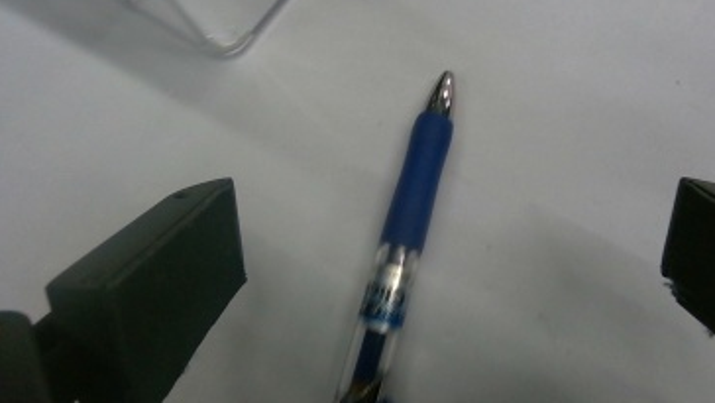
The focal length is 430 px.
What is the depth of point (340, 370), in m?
0.111
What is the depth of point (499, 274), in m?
0.119
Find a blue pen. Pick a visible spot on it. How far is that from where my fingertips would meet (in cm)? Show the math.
Where the fingertips would meet: pixel (445, 191), depth ≈ 11.2 cm
Blue pen: pixel (382, 313), depth ≈ 10.7 cm
Ahead = object depth − fingertip depth = 10.7 − 11.2 = -0.5 cm
Right of the fingertips ≈ -1.6 cm
Down from the fingertips ≈ 3.0 cm
Distance = √(ahead² + right² + down²) = √((-0.5)² + (-1.6)² + 3.0²) = 3.4 cm
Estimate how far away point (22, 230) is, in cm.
12.1
